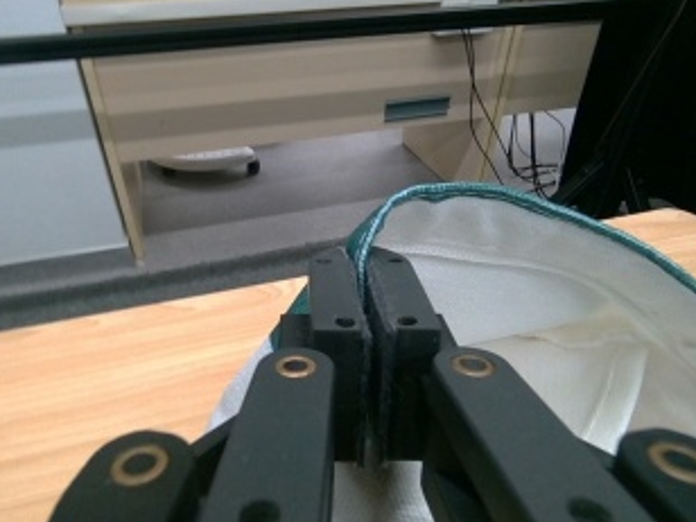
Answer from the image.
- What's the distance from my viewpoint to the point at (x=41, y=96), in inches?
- 44 in.
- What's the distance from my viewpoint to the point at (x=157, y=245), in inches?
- 60 in.
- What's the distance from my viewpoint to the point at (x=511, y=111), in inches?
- 65 in.
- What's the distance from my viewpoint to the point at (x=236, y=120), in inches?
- 53 in.
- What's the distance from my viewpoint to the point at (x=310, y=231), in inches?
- 64 in.
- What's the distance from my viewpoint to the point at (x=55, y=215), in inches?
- 51 in.
